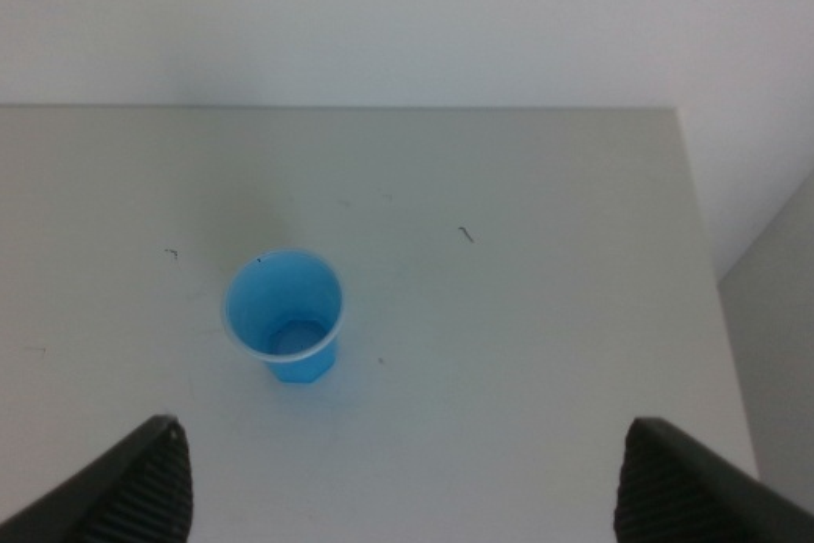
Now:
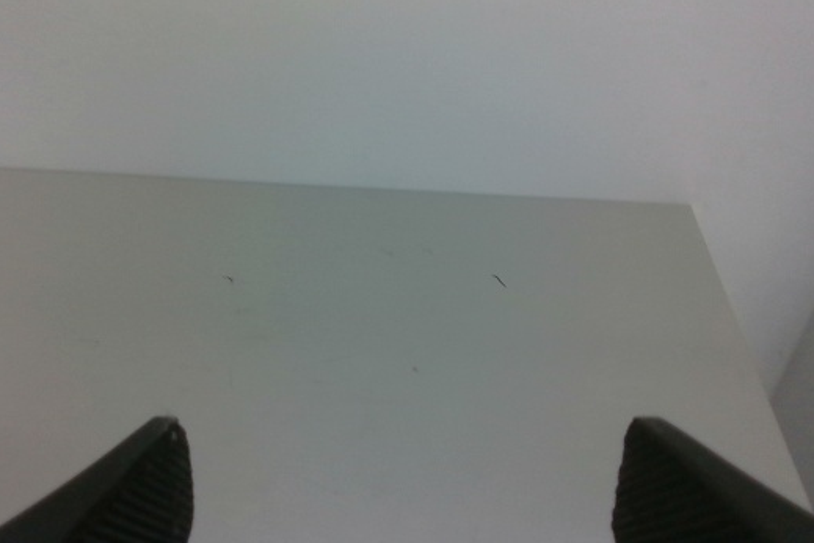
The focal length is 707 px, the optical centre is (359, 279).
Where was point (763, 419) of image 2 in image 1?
[726, 398]
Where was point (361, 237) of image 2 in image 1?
[315, 182]
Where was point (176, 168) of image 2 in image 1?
[94, 93]
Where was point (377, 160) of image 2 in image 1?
[326, 77]
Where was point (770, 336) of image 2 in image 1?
[745, 215]
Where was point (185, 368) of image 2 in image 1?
[145, 377]
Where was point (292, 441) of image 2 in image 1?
[264, 460]
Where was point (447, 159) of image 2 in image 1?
[406, 73]
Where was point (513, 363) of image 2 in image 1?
[482, 345]
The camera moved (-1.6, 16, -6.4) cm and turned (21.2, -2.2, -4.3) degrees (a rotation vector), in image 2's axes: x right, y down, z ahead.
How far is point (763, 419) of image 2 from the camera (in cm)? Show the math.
Same point in image 1: (726, 398)
Lens distortion: small
Without the rotation = (726, 398) rotated by (-21.2, 2.2, 4.3) degrees = (801, 742)
Parallax in y = 742 − 419 = 323 px
Pixels from centre = 742 − 279 = 463 px
Depth = (focal length × move down − pixels from centre × move ahead) / parallax = (707 × 16 − 463 × (-6.4)) / 323 = (11312 − (-2963.2)) / 323 = 14275.2 / 323 = 44.2 cm
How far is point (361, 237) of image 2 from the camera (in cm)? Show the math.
Same point in image 1: (315, 182)
Lens distortion: small
Without the rotation = (315, 182) rotated by (-21.2, 2.2, 4.3) degrees = (339, 445)
Parallax in y = 445 − 237 = 208 px
Pixels from centre = 445 − 279 = 166 px
Depth = (focal length × move down − pixels from centre × move ahead) / parallax = (707 × 16 − 166 × (-6.4)) / 208 = (11312 − (-1062.4)) / 208 = 12374.4 / 208 = 59.5 cm
